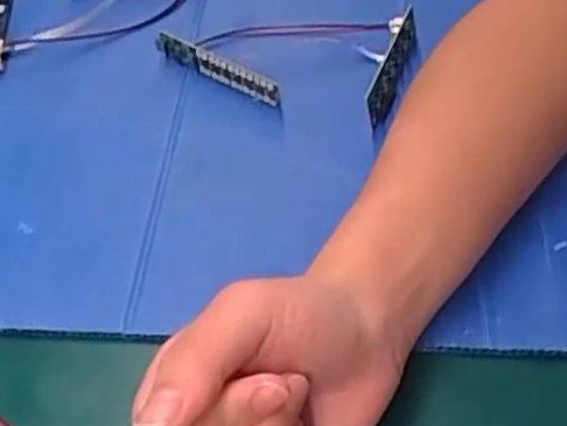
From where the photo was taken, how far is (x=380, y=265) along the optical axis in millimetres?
295

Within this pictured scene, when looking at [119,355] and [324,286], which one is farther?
[119,355]

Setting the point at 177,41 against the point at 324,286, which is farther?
the point at 177,41

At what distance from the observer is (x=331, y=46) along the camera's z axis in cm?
45.7

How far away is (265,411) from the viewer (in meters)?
0.246

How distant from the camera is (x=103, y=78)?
0.460 metres

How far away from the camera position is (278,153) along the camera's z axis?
1.351 ft

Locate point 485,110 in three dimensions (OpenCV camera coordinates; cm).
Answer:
(8.4, -4.3, 33.7)

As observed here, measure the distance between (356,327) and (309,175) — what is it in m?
0.137

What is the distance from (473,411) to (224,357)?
4.87 inches

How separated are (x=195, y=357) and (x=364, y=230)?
0.098 metres

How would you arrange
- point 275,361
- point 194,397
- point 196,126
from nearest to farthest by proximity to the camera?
point 194,397
point 275,361
point 196,126

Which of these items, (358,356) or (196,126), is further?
(196,126)

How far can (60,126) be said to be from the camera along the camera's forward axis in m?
0.443

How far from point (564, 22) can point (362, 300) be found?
0.172 m

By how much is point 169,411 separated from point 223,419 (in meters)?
0.022

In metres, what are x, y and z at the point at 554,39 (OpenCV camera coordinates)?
(0.121, -0.077, 0.360)

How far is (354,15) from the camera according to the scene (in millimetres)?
505

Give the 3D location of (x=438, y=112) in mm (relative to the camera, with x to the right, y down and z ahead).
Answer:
(65, -42, 344)

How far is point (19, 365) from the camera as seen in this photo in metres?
0.345

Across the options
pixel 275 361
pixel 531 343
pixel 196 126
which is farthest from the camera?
pixel 196 126

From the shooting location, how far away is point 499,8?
37.9cm

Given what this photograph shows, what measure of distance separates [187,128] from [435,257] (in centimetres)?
16.9
